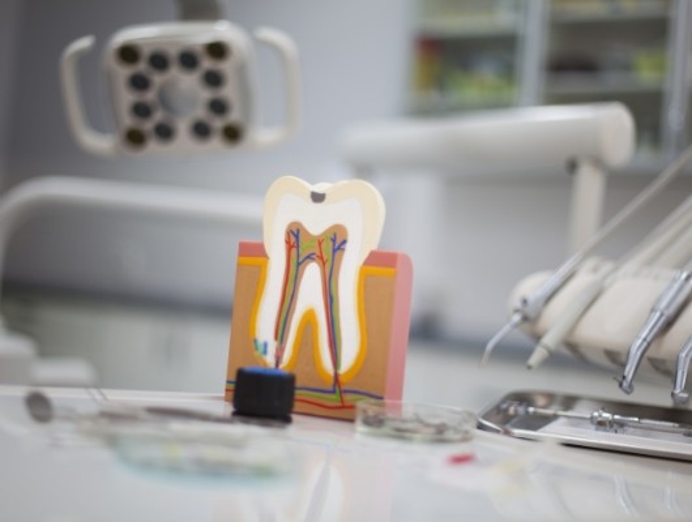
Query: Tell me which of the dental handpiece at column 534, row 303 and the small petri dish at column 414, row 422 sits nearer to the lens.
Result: the small petri dish
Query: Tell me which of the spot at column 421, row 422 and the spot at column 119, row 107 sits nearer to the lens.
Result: the spot at column 421, row 422
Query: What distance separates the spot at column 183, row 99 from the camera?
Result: 1.55 m
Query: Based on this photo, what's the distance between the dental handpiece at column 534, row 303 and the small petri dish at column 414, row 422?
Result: 0.23 m
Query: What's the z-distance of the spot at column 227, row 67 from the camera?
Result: 1.54 m
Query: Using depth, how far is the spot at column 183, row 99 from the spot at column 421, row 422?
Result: 0.76 m
